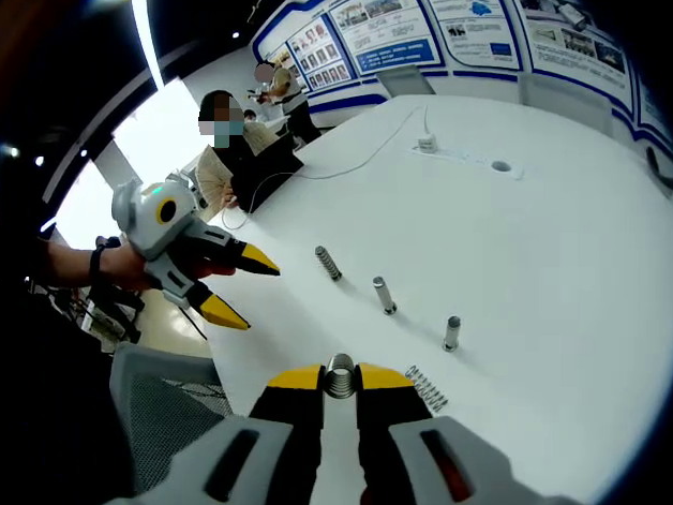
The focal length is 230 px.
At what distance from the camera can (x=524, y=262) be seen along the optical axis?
0.204m

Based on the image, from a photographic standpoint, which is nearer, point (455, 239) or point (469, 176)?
point (455, 239)

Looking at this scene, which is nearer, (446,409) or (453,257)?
(446,409)

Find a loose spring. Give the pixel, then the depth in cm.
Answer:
(427, 386), 16.9 cm

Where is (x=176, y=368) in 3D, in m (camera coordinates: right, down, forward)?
(-0.238, 0.168, 0.238)

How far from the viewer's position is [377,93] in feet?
7.310

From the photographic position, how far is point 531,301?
173 mm

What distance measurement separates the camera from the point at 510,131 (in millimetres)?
394

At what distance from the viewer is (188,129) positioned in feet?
9.942

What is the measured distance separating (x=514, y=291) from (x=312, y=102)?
4.045 m

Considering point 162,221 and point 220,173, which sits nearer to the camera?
point 162,221

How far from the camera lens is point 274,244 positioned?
0.423 meters

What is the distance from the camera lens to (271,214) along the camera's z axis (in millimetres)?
515

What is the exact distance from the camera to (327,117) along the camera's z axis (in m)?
3.277

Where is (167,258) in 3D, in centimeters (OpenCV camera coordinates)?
(-17.5, 0.5, 18.7)

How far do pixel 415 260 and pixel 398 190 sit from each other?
0.539 ft

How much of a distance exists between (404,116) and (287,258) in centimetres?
65.4

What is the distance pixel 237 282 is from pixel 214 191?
2.062 feet
